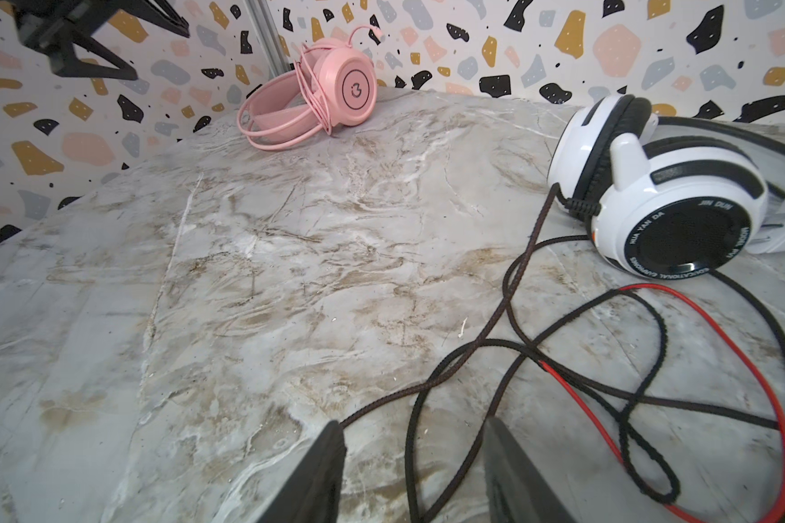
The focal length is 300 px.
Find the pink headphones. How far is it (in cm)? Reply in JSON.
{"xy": [332, 77], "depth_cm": 43.3}
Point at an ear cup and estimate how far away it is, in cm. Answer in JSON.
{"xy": [632, 122], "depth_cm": 22.9}
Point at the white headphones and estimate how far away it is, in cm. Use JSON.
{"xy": [668, 199], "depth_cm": 19.1}
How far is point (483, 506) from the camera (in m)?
0.17
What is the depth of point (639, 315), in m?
0.23
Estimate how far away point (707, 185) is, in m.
0.18
